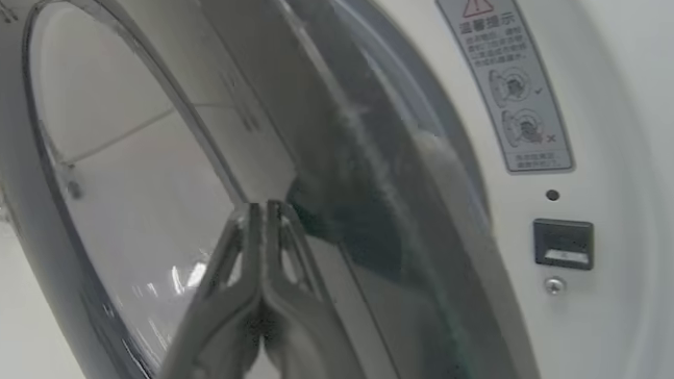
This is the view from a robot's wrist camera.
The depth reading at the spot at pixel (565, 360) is 25.7 cm.
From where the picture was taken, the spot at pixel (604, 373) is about 24.3 cm away.
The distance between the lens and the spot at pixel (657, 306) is 20.9 cm.
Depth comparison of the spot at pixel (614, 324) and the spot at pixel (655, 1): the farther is the spot at pixel (614, 324).
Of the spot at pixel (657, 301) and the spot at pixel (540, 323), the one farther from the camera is the spot at pixel (540, 323).
